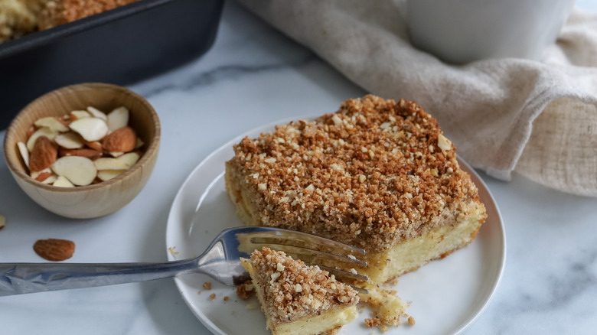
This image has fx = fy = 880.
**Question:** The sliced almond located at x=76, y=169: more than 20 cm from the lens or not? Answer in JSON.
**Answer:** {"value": true}

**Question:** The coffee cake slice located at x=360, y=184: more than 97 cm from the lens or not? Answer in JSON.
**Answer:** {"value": false}

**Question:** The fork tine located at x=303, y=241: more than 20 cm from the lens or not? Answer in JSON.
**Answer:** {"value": true}

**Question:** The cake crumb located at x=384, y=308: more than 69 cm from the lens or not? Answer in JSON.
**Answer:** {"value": false}

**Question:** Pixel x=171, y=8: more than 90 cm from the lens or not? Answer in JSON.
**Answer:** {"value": false}

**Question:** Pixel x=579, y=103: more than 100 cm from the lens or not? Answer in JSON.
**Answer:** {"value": false}

